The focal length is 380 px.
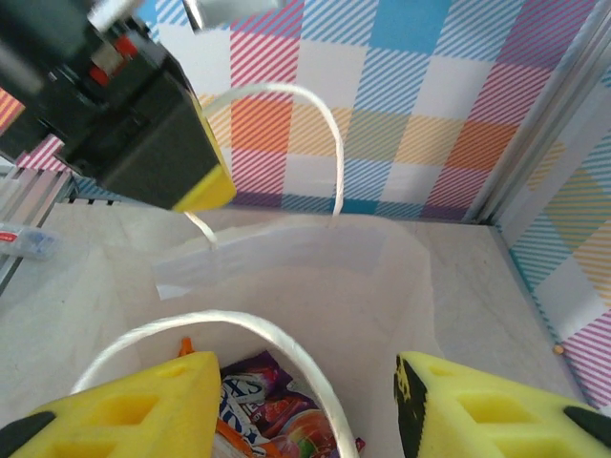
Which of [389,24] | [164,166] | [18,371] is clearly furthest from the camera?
[389,24]

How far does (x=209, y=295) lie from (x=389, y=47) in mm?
400

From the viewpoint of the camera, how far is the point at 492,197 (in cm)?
66.0

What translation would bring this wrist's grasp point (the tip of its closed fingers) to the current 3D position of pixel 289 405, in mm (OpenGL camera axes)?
(-12, -126, -252)

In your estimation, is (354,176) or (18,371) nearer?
(18,371)

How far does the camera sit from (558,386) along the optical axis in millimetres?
462

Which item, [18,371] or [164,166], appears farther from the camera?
[18,371]

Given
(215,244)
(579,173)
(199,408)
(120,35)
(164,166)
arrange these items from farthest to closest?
(579,173)
(215,244)
(164,166)
(120,35)
(199,408)

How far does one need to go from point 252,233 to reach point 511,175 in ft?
1.806

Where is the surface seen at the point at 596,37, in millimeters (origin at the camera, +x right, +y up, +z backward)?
(365, 239, -462)

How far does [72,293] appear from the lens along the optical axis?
0.466 metres

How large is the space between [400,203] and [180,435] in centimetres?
66.1

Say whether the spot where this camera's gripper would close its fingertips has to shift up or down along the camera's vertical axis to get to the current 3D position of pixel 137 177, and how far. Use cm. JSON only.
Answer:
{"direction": "up", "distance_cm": 6.0}

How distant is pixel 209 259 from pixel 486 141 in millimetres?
534

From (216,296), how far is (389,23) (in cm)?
39.8

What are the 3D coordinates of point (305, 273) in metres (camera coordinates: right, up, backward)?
(0.003, -0.031, -0.268)

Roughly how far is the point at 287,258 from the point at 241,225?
0.334 m

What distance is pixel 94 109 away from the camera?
0.140m

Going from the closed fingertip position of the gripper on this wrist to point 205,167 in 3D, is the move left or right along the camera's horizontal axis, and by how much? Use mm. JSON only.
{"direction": "left", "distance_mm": 49}

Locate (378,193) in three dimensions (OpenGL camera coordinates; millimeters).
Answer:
(138, 66, -667)

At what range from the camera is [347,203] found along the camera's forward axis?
68.5 cm

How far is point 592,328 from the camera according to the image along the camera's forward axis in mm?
471

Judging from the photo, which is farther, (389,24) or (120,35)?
(389,24)

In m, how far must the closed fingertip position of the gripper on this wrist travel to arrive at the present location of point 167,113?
0.126

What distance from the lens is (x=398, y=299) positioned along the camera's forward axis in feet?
0.830

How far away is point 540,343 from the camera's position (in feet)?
1.648

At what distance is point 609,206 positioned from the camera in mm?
461
